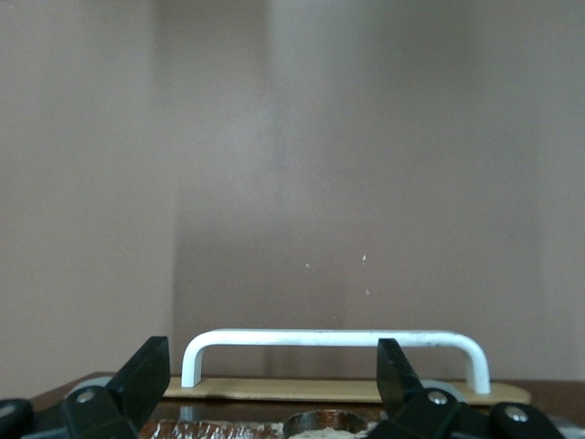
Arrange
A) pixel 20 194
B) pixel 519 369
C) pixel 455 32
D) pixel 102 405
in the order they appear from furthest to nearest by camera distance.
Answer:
pixel 20 194, pixel 455 32, pixel 519 369, pixel 102 405

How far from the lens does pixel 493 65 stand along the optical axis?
1.133 feet

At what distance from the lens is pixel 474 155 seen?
0.34 m

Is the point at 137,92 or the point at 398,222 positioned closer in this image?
the point at 398,222

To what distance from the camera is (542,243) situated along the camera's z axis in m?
0.33

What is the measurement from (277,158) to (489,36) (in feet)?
0.80

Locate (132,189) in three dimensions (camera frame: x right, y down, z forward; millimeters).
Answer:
(-168, -35, 365)

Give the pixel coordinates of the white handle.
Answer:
(330, 338)

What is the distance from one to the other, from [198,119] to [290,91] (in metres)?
0.10

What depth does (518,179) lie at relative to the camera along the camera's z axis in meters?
0.34

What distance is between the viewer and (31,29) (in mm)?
388

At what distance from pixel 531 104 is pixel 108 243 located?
44.3 cm

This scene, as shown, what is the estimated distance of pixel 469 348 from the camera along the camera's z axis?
0.20 meters

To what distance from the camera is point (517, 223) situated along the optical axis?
1.091 feet

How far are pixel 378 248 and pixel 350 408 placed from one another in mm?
183

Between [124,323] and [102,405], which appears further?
[124,323]

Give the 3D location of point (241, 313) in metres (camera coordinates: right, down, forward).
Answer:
(-0.052, 0.088, 0.347)

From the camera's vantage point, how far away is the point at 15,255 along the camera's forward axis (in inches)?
14.55
